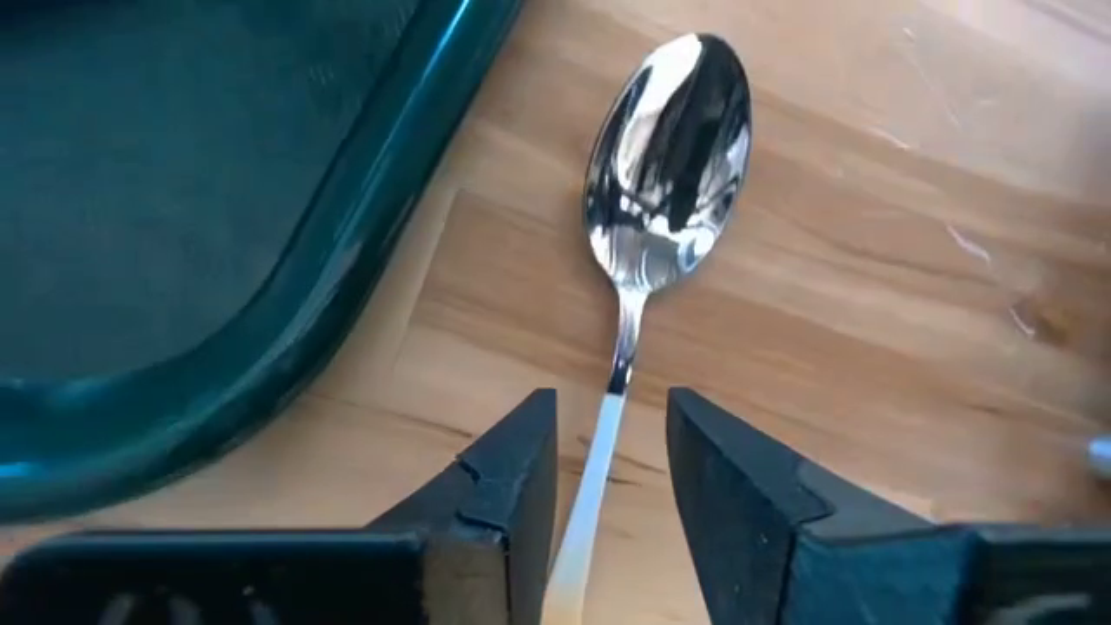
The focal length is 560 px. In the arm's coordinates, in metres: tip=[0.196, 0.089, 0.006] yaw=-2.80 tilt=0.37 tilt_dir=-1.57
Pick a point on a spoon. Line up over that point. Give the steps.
Spoon: pixel (669, 162)
Going straight down, the gripper lands at: (599, 393)
Gap right in the image ≈ 0.014 m
Gap up in the image ≈ 0.052 m
Image right, in the arm's axes = (cos(yaw), sin(yaw)) = (cos(-2.80), sin(-2.80)) = (-0.942, -0.335)
Image up, in the arm's axes = (-sin(yaw), cos(yaw)) = (0.335, -0.942)
Move = gap right × image right + gap up × image up = 0.014 × (-0.942, -0.335) + 0.052 × (0.335, -0.942) = (0.004, -0.054) m
Target = tip + move = (0.196, 0.089) + (0.004, -0.054) = (0.200, 0.035) m
Length of the move = √(0.004² + (-0.054)²) = 0.054 m
Lined up before moving (within 0.02 m)? 0.054 ≥ 0.02, so no
